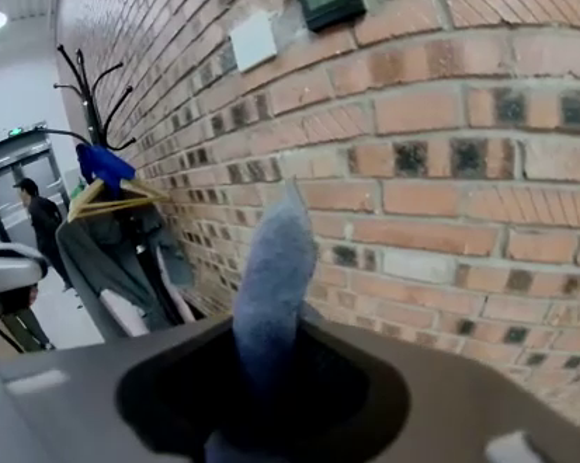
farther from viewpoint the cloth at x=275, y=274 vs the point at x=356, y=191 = The point at x=356, y=191.
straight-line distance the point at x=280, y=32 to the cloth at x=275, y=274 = 0.381m.
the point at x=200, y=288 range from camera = 1.037m.
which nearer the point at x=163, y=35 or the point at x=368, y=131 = The point at x=368, y=131.
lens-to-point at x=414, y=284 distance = 0.352m.
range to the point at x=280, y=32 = 0.264m.
